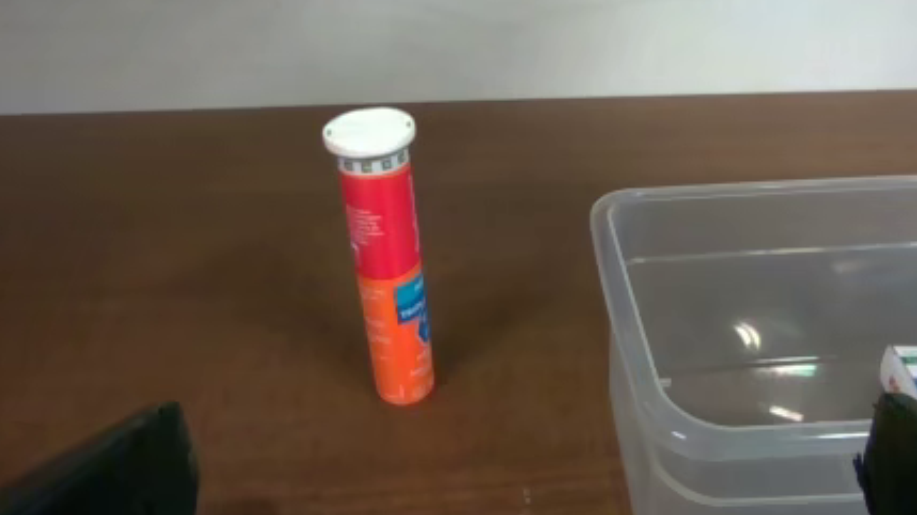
Which way should the end effector shift to line up with the container near (774, 276), left or right?
right
Lateral offset, tool tip to the white cap? I need it in inches.
2.5 in left
What distance along the pointing axis separates the jaws from the container near (774, 276)? I need it in inches.
approx. 7.7 in
how far ahead along the gripper direction is the white cap
I need it in inches.
approx. 6.9 in
